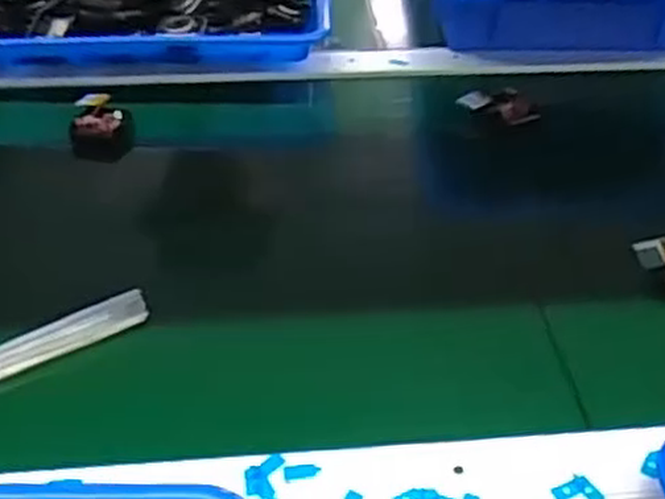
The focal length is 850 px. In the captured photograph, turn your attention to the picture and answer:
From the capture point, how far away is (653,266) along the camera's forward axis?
19.31 inches

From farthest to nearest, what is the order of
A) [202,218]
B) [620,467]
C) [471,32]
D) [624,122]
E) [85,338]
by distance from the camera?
[202,218] → [624,122] → [471,32] → [85,338] → [620,467]

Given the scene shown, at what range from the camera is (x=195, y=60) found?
675mm

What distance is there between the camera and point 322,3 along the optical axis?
72.2cm

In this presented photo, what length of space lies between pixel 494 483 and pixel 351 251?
31.01 inches

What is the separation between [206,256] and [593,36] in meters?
0.602

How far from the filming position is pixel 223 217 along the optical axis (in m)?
1.143

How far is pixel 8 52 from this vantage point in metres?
0.676

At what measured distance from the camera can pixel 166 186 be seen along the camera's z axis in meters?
1.118

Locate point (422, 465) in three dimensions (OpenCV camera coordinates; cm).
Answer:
(4.1, 9.9, 39.0)

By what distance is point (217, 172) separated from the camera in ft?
3.690

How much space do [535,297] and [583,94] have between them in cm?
19.5

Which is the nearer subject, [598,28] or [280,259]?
[598,28]

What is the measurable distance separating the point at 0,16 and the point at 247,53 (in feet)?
0.677

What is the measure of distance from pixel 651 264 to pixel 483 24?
28.2 centimetres

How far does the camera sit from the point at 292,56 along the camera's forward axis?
677 millimetres

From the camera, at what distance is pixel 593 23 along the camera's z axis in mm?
728

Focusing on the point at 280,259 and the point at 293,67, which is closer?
the point at 293,67

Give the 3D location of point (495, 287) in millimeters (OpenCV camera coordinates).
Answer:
(148, 34, 770)

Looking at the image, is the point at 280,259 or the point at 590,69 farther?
the point at 280,259

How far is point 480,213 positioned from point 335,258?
0.426 meters

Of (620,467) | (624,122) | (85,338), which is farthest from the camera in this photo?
(624,122)

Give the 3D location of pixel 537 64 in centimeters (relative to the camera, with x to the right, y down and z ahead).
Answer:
(18.4, -16.6, 76.1)
